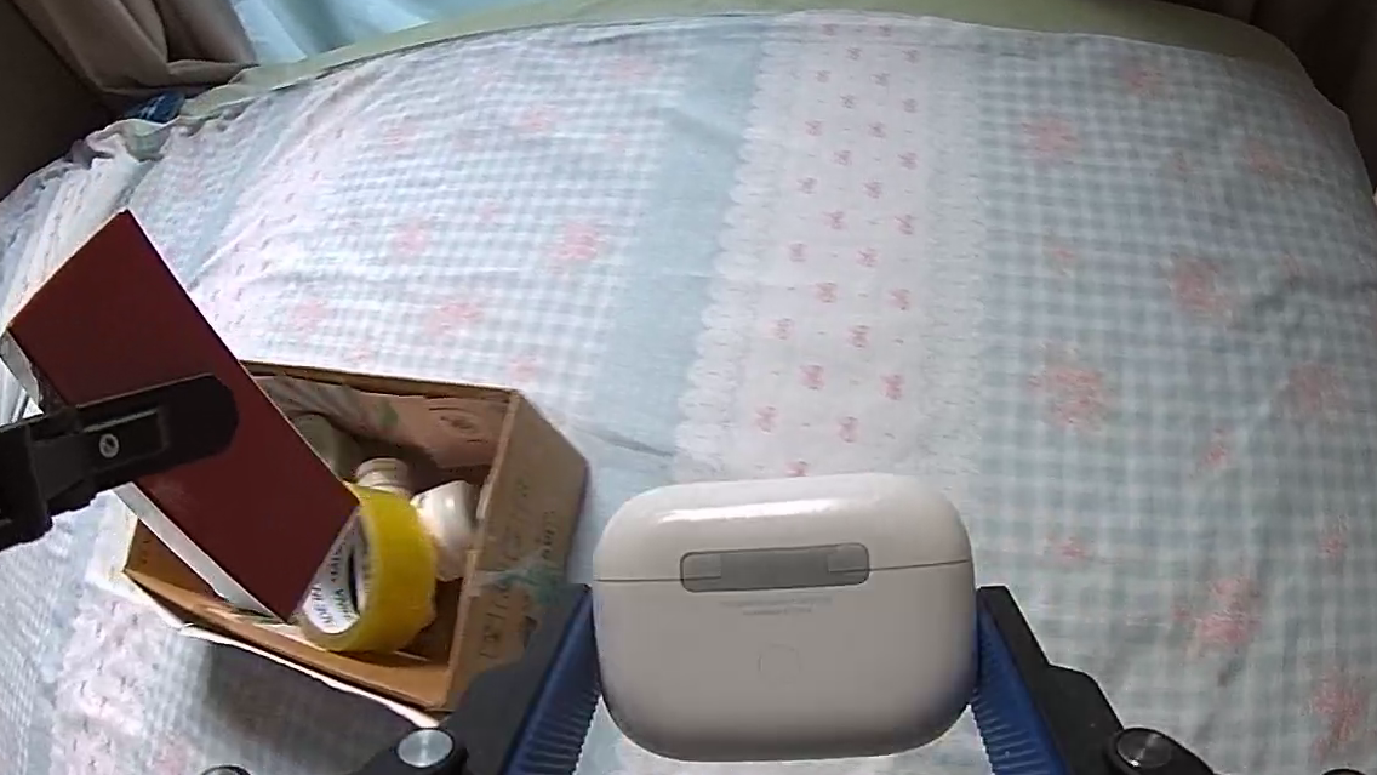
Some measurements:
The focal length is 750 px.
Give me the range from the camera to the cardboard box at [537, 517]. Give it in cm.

39

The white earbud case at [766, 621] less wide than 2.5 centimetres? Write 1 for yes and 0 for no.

0

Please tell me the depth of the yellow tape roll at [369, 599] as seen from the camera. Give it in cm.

34

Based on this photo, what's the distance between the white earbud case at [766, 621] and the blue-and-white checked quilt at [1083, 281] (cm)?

41

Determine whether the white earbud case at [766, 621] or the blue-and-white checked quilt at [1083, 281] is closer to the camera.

white earbud case

